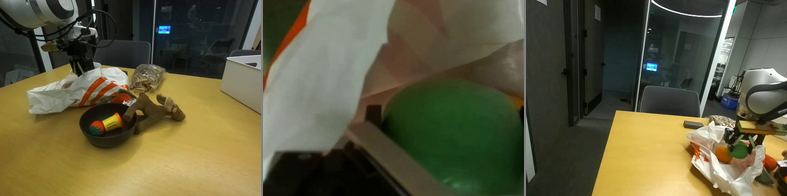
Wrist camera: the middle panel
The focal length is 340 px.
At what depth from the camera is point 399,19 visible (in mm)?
234

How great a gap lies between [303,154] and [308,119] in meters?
0.023

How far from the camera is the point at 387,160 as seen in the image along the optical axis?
0.103 m

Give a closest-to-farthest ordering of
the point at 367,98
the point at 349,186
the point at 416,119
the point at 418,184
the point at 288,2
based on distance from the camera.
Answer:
the point at 418,184 → the point at 349,186 → the point at 416,119 → the point at 288,2 → the point at 367,98

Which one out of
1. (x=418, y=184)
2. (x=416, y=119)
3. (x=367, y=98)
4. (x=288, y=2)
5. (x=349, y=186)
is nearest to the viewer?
(x=418, y=184)

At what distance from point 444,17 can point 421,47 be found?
2.7cm

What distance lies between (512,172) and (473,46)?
0.405 feet

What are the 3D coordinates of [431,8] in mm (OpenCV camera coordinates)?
(26, -62, 230)

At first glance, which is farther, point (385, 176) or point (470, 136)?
point (470, 136)

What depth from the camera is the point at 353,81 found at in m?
0.125

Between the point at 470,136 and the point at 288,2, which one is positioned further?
the point at 288,2

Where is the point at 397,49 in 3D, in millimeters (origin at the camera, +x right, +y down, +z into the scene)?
(3, -36, 244)

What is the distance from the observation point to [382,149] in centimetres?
11.0

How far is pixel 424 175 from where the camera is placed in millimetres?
95

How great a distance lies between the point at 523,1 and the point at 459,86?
10.3cm

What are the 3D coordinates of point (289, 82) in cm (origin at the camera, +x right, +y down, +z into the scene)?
(-4.2, -0.6, 13.5)

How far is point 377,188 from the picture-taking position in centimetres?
10.0

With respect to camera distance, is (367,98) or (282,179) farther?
(367,98)

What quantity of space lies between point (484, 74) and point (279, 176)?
18.3 cm

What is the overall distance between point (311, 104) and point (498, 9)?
148 millimetres

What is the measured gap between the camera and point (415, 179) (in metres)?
0.093

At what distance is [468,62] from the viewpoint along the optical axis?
243 millimetres

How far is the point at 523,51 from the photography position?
0.234 m
